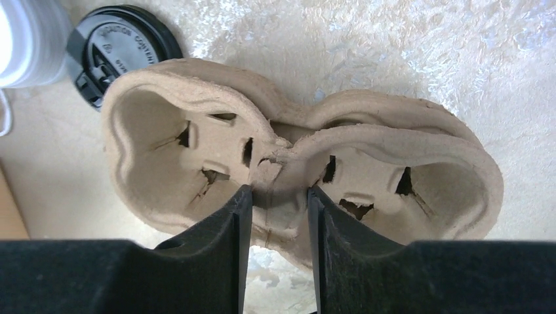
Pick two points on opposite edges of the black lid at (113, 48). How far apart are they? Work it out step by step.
True span ≈ 8.3 cm
Endpoints: (70, 76), (158, 20)
Span in the image = √((158 − 70)² + (76 − 20)²) = 104 px
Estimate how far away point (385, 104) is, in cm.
13.1
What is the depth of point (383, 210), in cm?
17.9
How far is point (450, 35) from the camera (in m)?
0.189
